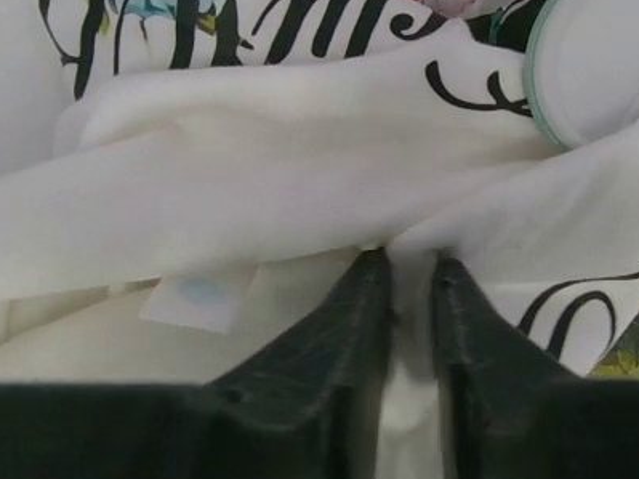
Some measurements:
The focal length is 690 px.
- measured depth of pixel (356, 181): 0.137 m
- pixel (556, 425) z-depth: 0.036 m
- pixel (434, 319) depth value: 0.130 m
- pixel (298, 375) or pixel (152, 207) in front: Pixel (298, 375)
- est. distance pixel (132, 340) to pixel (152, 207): 0.029 m
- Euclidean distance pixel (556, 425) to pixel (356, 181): 0.103 m
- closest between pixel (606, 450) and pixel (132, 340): Pixel (606, 450)
